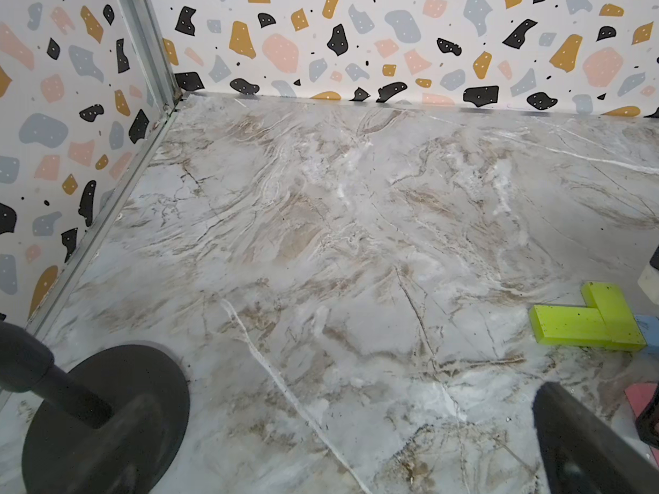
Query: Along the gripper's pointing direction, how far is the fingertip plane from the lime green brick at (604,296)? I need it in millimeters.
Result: In the gripper's forward direction, the gap from the tips to the lime green brick at (604,296) measures 205 mm.
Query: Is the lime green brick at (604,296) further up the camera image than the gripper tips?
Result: Yes.
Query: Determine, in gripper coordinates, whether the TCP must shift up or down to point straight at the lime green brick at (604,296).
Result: For pointing at the lime green brick at (604,296), the required vertical shift in the gripper's frame is down.
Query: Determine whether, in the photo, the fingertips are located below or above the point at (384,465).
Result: The fingertips appear above the point at (384,465) in the photo.
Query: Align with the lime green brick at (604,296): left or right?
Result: Compared with the jaws, the lime green brick at (604,296) is off to the right.
